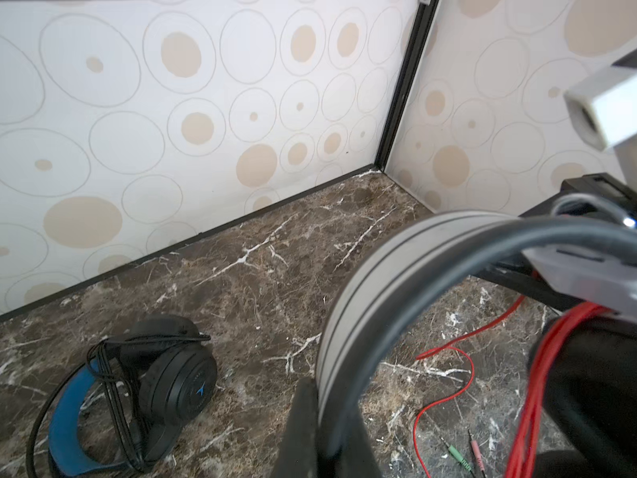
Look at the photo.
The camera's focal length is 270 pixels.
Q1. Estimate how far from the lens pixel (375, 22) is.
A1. Maybe 0.568 meters.

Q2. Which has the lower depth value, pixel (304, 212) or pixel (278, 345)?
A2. Pixel (278, 345) is in front.

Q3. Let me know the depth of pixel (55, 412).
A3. The camera is 0.349 meters from pixel (55, 412).

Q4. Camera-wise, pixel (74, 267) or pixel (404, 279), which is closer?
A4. I'd say pixel (404, 279).

